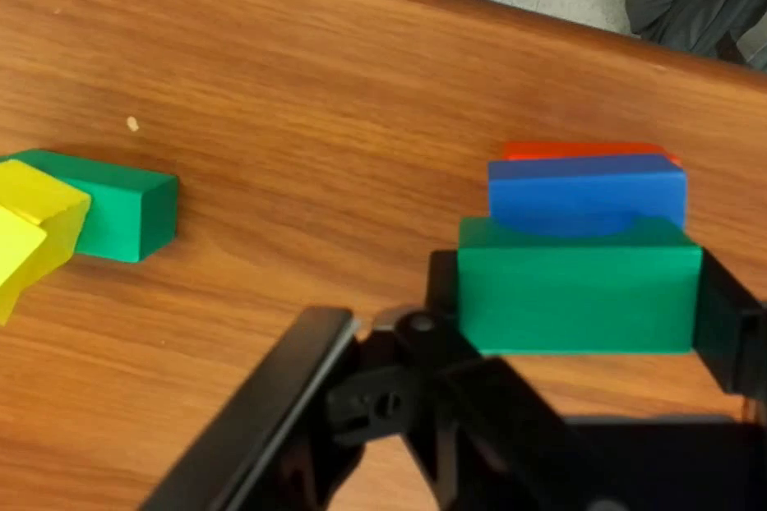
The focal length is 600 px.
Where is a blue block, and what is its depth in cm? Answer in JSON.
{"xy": [588, 189], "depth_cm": 17.1}
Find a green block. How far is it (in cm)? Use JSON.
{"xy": [580, 292], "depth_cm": 15.5}
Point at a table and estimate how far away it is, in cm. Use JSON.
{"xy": [275, 83], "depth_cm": 24.3}
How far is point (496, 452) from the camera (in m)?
0.08
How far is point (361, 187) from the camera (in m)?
0.25
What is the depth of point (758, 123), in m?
0.25
